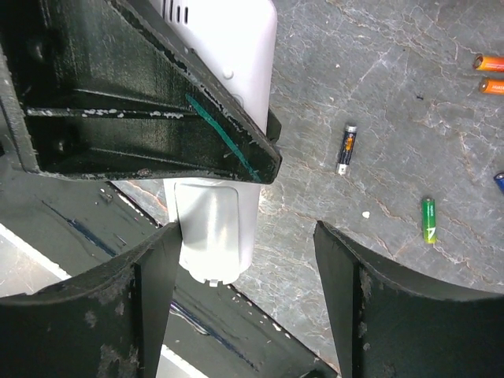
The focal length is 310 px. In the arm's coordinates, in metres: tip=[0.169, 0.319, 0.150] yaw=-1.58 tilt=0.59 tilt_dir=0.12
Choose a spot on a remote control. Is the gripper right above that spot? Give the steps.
Remote control: pixel (232, 47)
Going straight down, the gripper lands at: (245, 227)
Error right in the image: about -0.001 m
Error up in the image: about 0.075 m
Image right, in the arm's axes = (cos(yaw), sin(yaw)) = (cos(-1.58), sin(-1.58)) = (-0.009, -1.000)
Image up, in the arm's axes = (-sin(yaw), cos(yaw)) = (1.000, -0.009)
Move = error right * image right + error up * image up = -0.001 * (-0.009, -1.000) + 0.075 * (1.000, -0.009) = (0.075, 0.000) m
New position = tip + move = (0.169, 0.319) + (0.075, 0.000) = (0.244, 0.319) m
Distance to move = sqrt(0.075^2 + 0.000^2) = 0.075 m
Lined up (within 0.02 m)? 0.075 >= 0.02, so no
